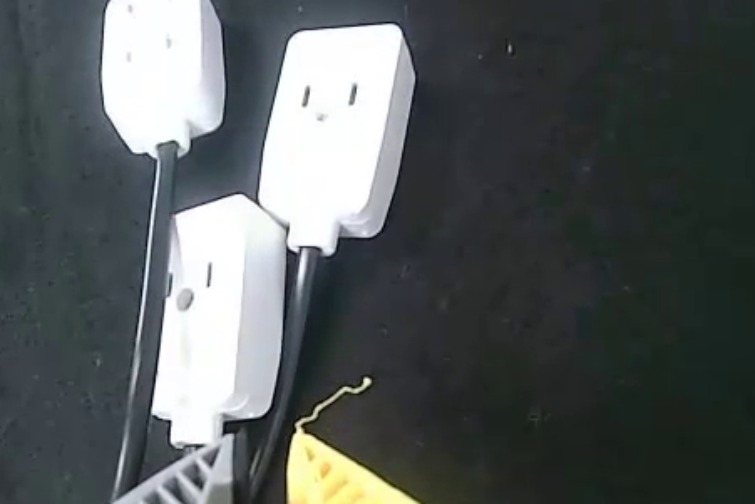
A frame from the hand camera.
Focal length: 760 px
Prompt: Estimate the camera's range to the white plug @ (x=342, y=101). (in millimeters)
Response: 177 millimeters

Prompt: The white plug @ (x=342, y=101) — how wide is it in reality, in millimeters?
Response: 32 millimeters

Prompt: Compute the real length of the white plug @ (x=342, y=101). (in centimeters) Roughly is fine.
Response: 5 centimeters

